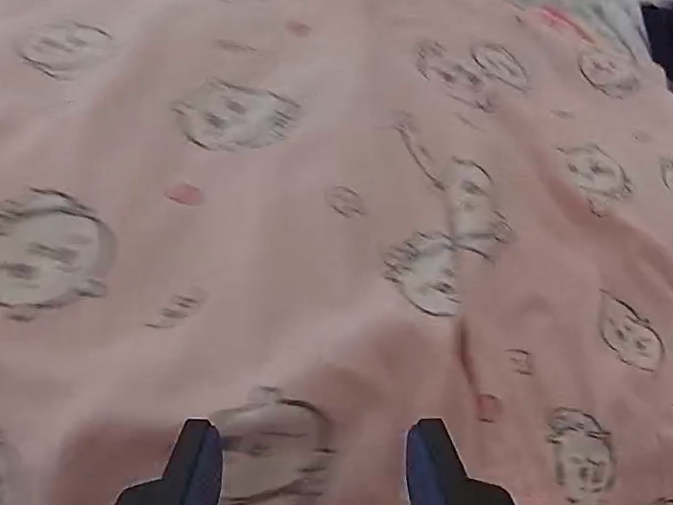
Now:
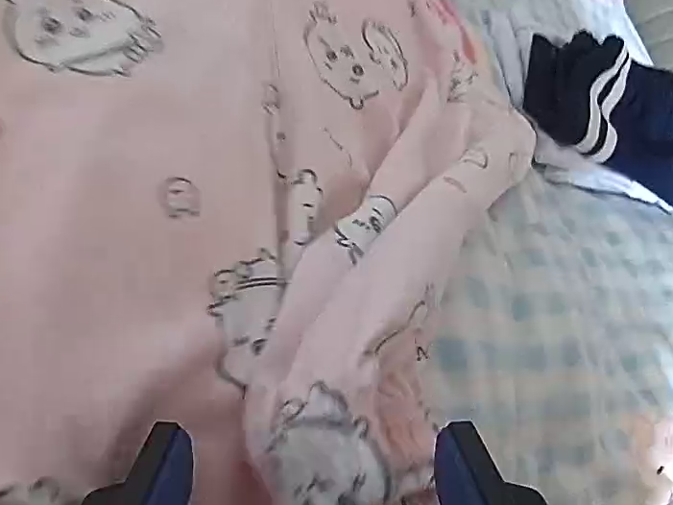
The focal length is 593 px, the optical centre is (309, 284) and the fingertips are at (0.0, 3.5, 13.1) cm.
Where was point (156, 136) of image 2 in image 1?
[317, 171]
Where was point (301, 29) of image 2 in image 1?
[416, 66]
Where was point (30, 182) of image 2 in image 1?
[230, 219]
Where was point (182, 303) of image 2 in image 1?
[370, 274]
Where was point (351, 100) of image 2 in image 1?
[482, 106]
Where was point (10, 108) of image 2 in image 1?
[202, 179]
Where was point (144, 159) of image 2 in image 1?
[312, 187]
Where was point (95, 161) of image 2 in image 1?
[275, 197]
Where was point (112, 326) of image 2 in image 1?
[316, 298]
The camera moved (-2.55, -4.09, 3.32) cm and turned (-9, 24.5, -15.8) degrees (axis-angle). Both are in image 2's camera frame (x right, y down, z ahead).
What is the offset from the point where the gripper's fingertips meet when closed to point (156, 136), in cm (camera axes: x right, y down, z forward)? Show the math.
In image 1: (317, 171)
Lens distortion: small
Without the rotation = (317, 171) rotated by (9, -24.5, 15.8) degrees = (96, 26)
Disparity in y = 26 - 136 = -110 px
Pixels from centre = 26 - 284 = -258 px
Depth = (focal length * move down - pixels from centre * move ahead) / disparity = (593 * (-4.09) - (-258) * 3.32) / (-110) = (-2425.37 - (-856.56)) / (-110) = -1568.81 / (-110) = 14.3 cm
Right of the camera: about -3.8 cm
Down from the camera: about -3.7 cm
Offset = (right, down, depth) - fingertips = (-3.8, -3.7, 14.3) - (0.0, 3.5, 13.1) = (-3.8, -7.2, 1.2) cm
Between the fingers? no
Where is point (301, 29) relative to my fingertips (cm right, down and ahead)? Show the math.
In image 1: (416, 66)
Lens distortion: too large to triangulate
Depth by eye: about 22.5 cm
Right of the camera: about -0.3 cm
Down from the camera: about -10.4 cm
Offset = (right, down, depth) - fingertips = (-0.3, -10.4, 22.5) - (0.0, 3.5, 13.1) = (-0.3, -13.9, 9.4) cm
Between the fingers? no
